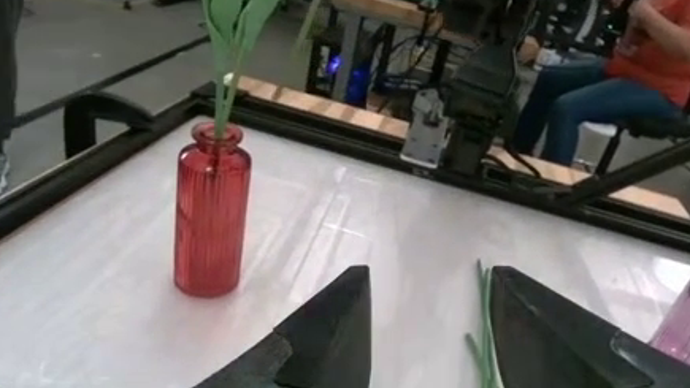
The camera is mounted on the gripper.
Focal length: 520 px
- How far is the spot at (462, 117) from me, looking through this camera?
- 63.5 centimetres
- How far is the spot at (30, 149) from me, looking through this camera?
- 215.2 centimetres
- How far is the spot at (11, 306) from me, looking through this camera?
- 37.3 centimetres
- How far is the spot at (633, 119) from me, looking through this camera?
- 194.7 centimetres
